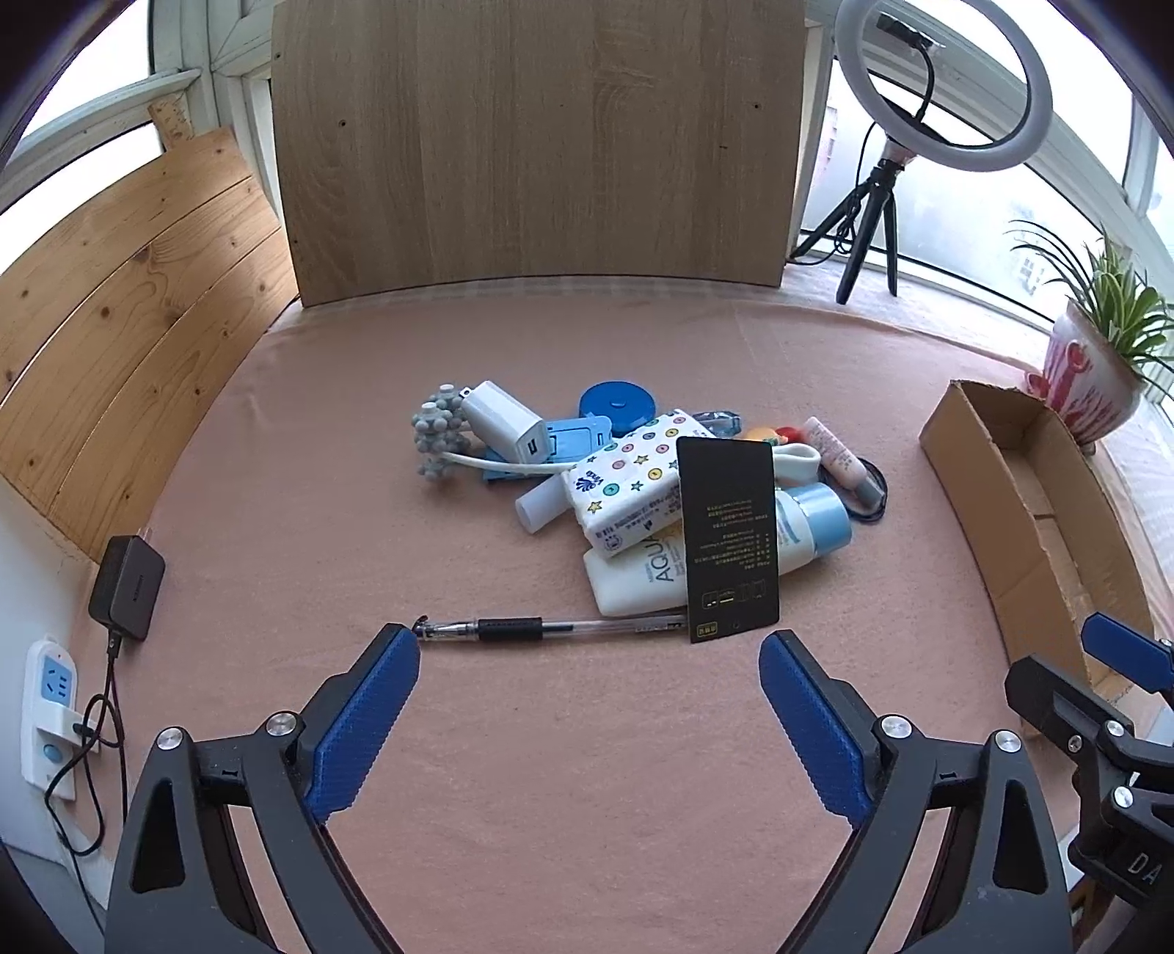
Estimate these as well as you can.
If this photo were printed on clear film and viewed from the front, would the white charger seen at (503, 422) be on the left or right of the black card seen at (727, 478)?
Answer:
left
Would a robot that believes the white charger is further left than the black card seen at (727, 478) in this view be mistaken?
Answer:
no
